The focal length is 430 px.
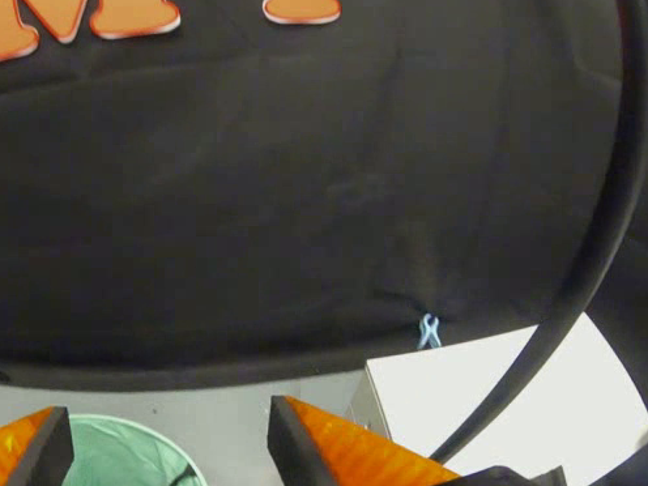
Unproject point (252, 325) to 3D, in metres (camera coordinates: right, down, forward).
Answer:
(-0.190, 0.263, 1.143)

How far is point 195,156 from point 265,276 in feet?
1.313

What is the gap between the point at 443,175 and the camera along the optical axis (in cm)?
100.2

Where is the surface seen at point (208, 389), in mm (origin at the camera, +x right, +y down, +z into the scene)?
(-349, 554, 1273)

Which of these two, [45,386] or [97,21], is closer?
[97,21]

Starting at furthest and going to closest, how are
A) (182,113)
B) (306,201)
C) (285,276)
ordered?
(285,276), (306,201), (182,113)

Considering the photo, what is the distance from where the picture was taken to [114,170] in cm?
71.9

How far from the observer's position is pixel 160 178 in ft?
2.514

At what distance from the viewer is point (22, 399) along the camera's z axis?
3.362 ft

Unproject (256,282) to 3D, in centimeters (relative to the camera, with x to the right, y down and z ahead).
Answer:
(-16.5, 11.2, 103.3)

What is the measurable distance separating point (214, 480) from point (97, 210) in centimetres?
90.9

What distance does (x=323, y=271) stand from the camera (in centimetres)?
108.0

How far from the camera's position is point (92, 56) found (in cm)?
56.9

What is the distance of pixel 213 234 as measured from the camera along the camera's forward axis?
895mm

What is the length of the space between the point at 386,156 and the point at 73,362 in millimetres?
1073

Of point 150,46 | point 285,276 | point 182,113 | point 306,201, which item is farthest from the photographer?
point 285,276

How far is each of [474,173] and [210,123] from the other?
0.676 meters

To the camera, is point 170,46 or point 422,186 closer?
point 170,46

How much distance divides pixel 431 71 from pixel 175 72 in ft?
1.744

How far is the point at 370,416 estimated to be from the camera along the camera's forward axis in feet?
1.894

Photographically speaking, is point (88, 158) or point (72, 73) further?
point (88, 158)

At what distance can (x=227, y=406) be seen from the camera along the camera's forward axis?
124.0cm

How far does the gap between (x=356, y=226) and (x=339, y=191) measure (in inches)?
4.90
